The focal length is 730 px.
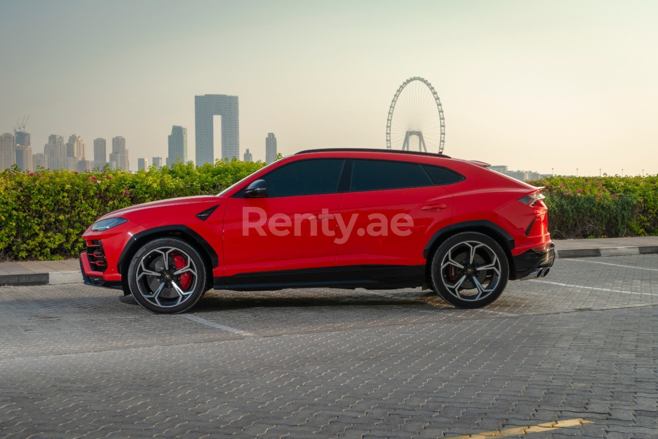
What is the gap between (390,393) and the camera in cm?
475

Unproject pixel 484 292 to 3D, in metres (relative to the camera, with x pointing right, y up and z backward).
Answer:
(1.70, -0.79, -7.97)

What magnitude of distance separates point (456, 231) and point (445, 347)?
2.03 metres

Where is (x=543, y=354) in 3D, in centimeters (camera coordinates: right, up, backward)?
(173, -109, -588)

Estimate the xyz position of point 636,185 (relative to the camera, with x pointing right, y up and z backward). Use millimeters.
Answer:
(7918, 875, -18781)

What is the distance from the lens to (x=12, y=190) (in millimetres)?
12172

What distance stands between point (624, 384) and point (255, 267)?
392cm

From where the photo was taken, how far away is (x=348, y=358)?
5.75 meters

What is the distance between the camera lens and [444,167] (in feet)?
26.5

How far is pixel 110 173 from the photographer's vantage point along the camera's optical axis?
1337cm

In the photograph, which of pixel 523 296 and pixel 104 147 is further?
pixel 104 147

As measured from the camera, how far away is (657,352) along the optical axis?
5.97 m

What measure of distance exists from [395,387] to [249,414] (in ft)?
3.60

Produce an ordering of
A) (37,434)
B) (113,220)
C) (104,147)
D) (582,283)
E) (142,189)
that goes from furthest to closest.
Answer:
(104,147), (142,189), (582,283), (113,220), (37,434)

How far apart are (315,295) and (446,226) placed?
2144 mm

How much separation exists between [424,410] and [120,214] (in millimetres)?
4673

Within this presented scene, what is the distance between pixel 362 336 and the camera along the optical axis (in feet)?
21.9

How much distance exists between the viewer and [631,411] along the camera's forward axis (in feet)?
14.2

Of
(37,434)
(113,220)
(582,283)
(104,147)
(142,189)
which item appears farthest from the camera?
(104,147)

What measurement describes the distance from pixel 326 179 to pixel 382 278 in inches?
47.8

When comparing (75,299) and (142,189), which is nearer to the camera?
(75,299)

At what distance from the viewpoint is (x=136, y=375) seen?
5.29 m

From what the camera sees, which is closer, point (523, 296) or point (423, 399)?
point (423, 399)
